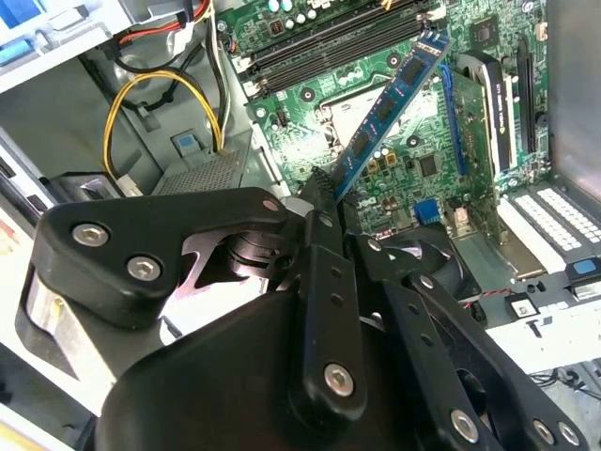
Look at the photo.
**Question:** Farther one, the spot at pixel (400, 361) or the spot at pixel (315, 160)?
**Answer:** the spot at pixel (315, 160)

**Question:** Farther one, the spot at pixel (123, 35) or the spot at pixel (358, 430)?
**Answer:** the spot at pixel (123, 35)

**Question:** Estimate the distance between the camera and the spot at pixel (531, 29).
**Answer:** 28.8 centimetres

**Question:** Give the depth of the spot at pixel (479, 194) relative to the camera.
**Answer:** 32.2 centimetres

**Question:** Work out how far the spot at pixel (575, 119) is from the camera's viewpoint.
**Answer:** 30.0 centimetres

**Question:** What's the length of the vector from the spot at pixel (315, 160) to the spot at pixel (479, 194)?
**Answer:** 14.7 centimetres

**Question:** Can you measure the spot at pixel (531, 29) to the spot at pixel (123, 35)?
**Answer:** 30.3 centimetres

